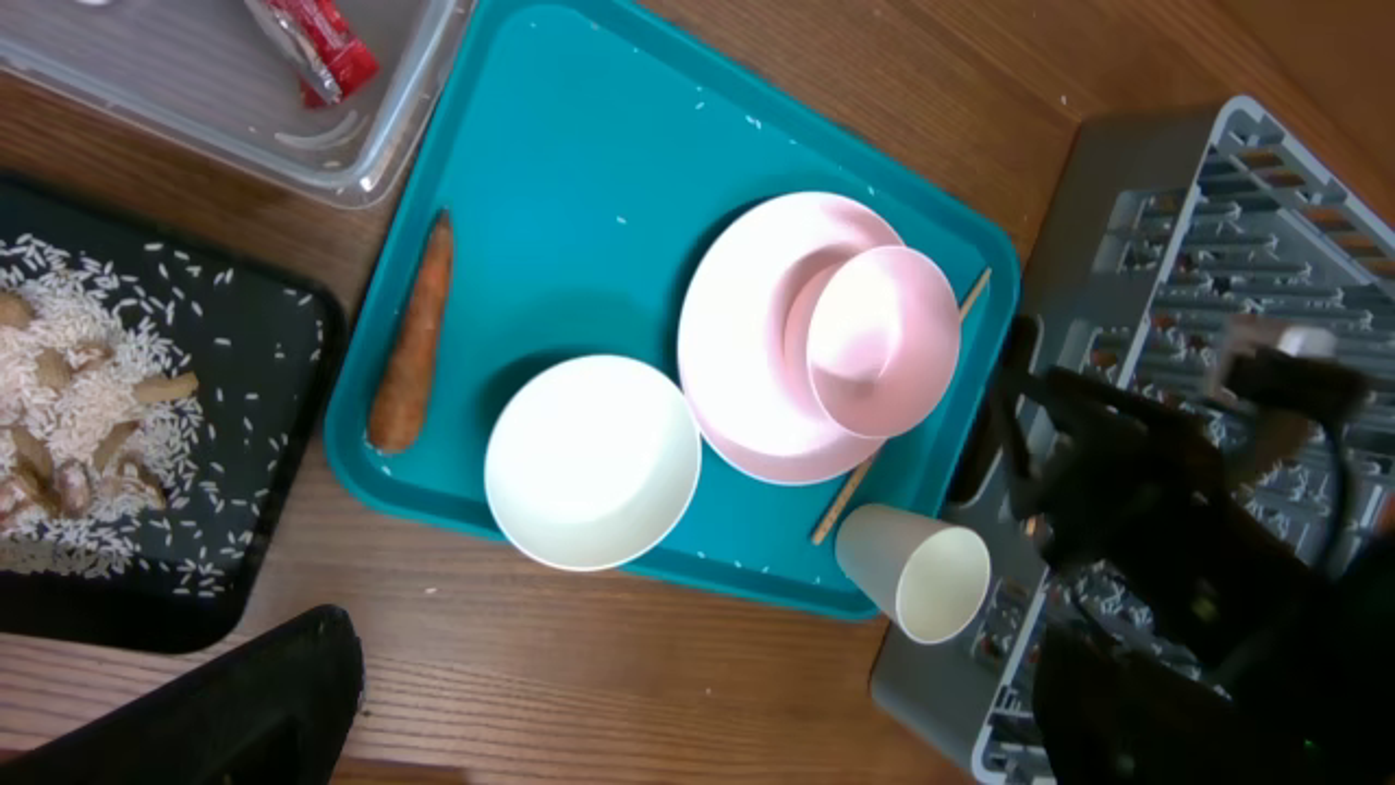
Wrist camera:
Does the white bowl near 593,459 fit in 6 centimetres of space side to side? no
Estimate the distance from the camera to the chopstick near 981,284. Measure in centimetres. 52.4
